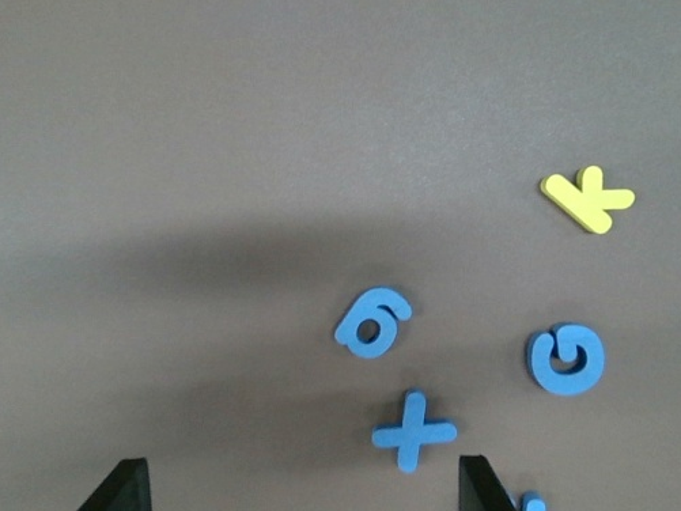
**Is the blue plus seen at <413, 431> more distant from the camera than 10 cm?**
yes

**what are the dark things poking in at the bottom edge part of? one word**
gripper

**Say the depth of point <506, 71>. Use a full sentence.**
Along the camera's viewing axis, point <506, 71> is 22.0 cm out.

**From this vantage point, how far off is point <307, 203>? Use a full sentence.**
Point <307, 203> appears at a camera distance of 23.0 cm.

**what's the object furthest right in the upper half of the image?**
It's a yellow letter K.

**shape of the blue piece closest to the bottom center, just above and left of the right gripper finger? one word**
plus

